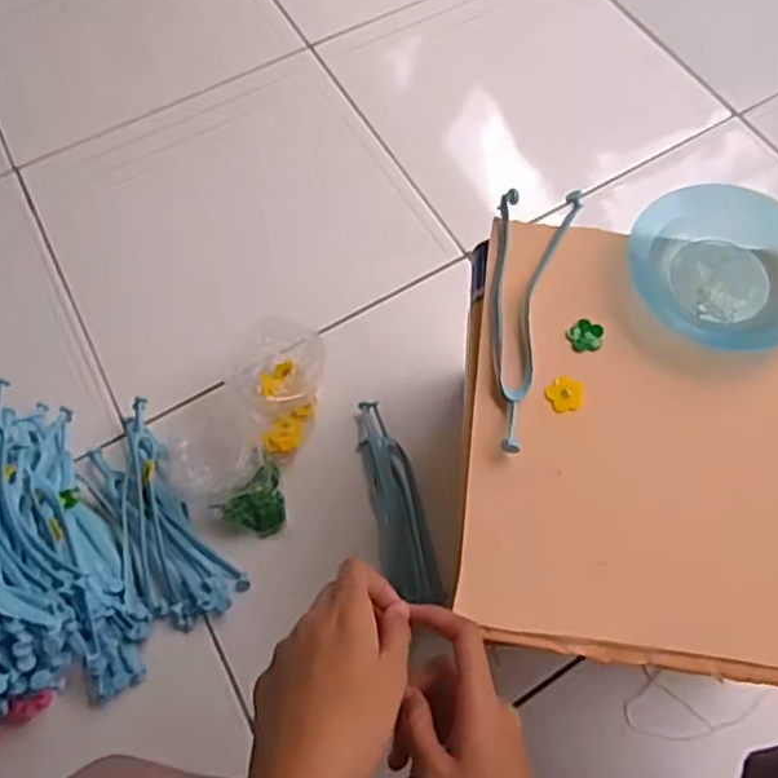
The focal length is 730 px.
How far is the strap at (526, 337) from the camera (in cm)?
49.5
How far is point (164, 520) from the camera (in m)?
0.652
